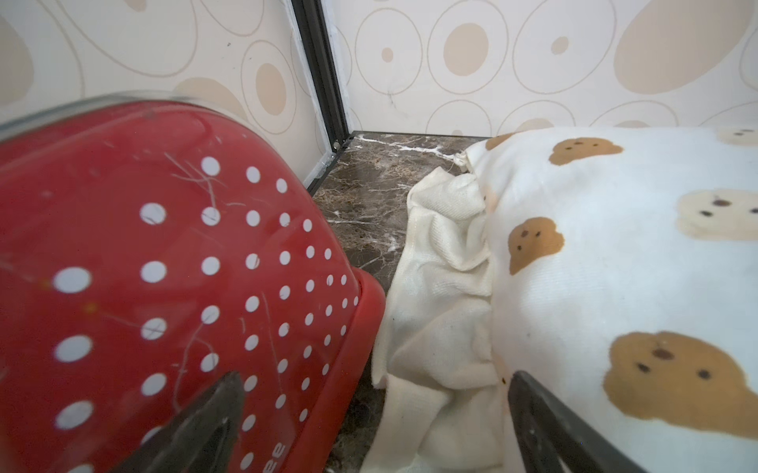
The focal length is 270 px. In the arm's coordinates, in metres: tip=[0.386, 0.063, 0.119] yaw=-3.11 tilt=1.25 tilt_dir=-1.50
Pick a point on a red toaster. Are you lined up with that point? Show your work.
Red toaster: at (164, 285)
Spot straight below the gripper: (394, 431)
Offset right in the image ≈ -0.064 m
Offset up in the image ≈ 0.018 m
Image right, in the arm's axes = (cos(yaw), sin(yaw)) = (cos(-3.11), sin(-3.11)) = (-1.000, -0.032)
Image up, in the arm's axes = (-sin(yaw), cos(yaw)) = (0.032, -1.000)
Move = offset right × image right + offset up × image up = -0.064 × (-1.000, -0.032) + 0.018 × (0.032, -1.000) = (0.065, -0.016) m
Goal = tip + move = (0.386, 0.063) + (0.065, -0.016) = (0.451, 0.047) m
Length of the move = √(0.065² + (-0.016)²) = 0.067 m
Lined up (within 0.02 m)? 0.067 ≥ 0.02, so no
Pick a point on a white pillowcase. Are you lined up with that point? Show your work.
White pillowcase: at (616, 265)
Spot straight below the gripper: (394, 431)
Offset right in the image ≈ 0.112 m
Offset up in the image ≈ 0.045 m
Image right, in the arm's axes = (cos(yaw), sin(yaw)) = (cos(-3.11), sin(-3.11)) = (-1.000, -0.032)
Image up, in the arm's axes = (-sin(yaw), cos(yaw)) = (0.032, -1.000)
Move = offset right × image right + offset up × image up = 0.112 × (-1.000, -0.032) + 0.045 × (0.032, -1.000) = (-0.111, -0.049) m
Goal = tip + move = (0.386, 0.063) + (-0.111, -0.049) = (0.275, 0.014) m
Length of the move = √((-0.111)² + (-0.049)²) = 0.121 m
Lined up (within 0.02 m)? 0.121 ≥ 0.02, so no
